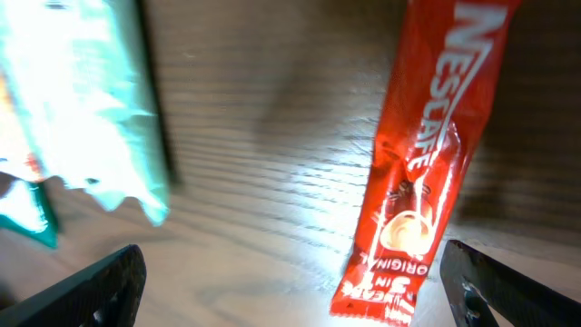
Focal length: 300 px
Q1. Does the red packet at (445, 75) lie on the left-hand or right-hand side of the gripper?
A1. right

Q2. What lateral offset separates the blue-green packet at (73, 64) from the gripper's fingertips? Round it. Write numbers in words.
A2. nine centimetres to the left

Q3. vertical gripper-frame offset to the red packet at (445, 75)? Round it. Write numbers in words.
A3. six centimetres up

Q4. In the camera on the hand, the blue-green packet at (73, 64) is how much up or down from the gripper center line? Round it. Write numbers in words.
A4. six centimetres up

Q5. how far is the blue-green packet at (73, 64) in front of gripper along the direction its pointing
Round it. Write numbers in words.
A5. five centimetres

